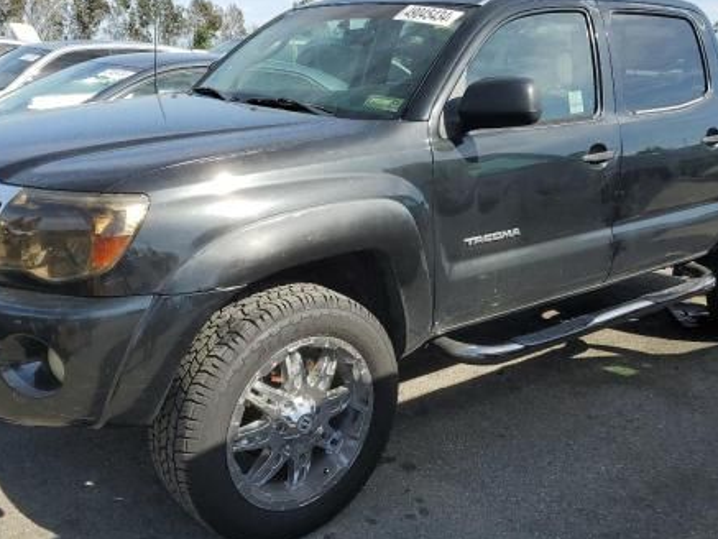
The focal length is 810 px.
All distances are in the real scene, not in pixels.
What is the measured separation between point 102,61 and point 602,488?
557cm

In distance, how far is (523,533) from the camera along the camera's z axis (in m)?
2.87

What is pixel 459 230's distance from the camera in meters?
3.01

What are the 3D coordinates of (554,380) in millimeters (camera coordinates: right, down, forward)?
(1012, 573, 4188)

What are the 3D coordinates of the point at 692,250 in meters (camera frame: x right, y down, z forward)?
(1.71, -0.10, 4.14)

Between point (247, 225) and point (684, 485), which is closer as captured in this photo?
point (247, 225)

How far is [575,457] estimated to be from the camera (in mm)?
3405

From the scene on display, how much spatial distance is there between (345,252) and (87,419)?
0.95 m

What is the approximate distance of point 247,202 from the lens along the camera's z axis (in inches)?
97.3

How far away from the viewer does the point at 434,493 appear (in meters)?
3.10

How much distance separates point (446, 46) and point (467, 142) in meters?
0.40

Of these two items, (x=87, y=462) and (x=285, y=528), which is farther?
(x=87, y=462)

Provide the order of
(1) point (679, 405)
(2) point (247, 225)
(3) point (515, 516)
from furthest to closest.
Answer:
(1) point (679, 405) > (3) point (515, 516) > (2) point (247, 225)

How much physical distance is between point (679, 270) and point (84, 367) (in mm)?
3406

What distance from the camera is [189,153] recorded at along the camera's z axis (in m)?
2.52

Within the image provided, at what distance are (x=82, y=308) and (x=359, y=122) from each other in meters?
1.16

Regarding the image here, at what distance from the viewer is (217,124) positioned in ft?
9.51

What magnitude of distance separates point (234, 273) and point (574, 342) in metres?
2.85

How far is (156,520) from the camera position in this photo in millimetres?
2920

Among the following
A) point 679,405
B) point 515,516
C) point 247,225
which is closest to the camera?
point 247,225

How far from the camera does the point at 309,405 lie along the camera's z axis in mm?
2774

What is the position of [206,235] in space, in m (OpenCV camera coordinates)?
(-0.45, -0.10, 2.39)

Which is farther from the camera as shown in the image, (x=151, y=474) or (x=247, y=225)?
(x=151, y=474)
